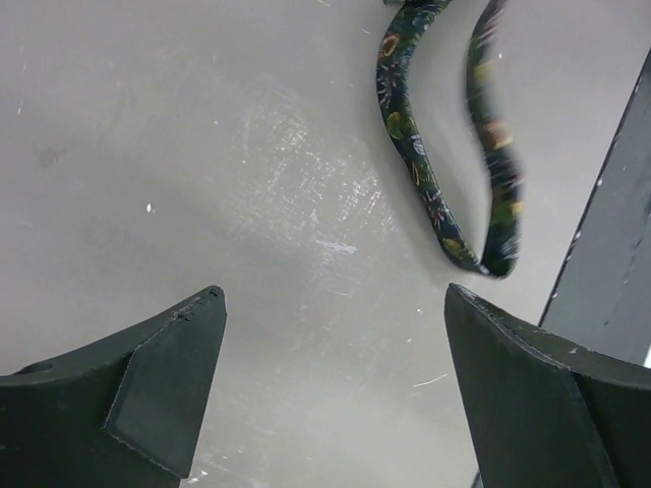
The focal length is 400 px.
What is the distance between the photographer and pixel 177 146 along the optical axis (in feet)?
0.748

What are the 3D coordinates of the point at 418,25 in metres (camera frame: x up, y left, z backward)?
(0.148, -0.059, -0.266)

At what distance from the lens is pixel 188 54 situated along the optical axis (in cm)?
23.1

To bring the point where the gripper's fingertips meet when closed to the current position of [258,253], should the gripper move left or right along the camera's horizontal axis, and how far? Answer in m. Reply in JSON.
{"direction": "left", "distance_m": 0.044}

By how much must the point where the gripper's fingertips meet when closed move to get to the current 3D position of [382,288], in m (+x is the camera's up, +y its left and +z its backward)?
(-0.010, -0.034, -0.119)

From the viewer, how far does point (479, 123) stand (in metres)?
0.299

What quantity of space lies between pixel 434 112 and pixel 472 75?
0.047 m

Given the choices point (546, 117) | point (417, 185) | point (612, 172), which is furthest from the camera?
point (612, 172)

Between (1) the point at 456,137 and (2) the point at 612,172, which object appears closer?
(1) the point at 456,137

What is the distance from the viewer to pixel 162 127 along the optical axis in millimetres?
225

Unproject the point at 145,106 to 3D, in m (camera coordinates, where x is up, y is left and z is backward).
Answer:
(0.078, 0.104, -0.223)

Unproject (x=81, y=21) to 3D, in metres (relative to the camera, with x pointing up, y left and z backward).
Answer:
(0.121, 0.135, -0.214)

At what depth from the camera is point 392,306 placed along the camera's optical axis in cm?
27.0

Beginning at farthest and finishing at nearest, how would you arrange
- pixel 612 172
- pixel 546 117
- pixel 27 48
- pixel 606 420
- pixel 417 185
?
pixel 612 172 > pixel 546 117 > pixel 417 185 > pixel 27 48 > pixel 606 420

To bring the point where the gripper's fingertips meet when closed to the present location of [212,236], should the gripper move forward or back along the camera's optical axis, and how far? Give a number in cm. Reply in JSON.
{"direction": "forward", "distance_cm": 8.3}

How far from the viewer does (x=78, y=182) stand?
211 millimetres

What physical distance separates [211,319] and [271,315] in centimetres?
11.1

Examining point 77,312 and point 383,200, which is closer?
point 77,312

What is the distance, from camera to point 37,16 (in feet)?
0.679

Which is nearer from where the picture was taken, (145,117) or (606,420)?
(606,420)

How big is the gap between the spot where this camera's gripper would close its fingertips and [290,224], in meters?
0.107

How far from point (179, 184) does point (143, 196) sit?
0.067 feet

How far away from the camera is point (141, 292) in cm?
21.9

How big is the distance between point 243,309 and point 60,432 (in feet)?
0.576

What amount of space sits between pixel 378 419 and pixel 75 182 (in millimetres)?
232

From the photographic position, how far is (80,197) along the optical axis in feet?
0.691

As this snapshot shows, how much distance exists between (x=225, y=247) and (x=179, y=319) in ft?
0.426
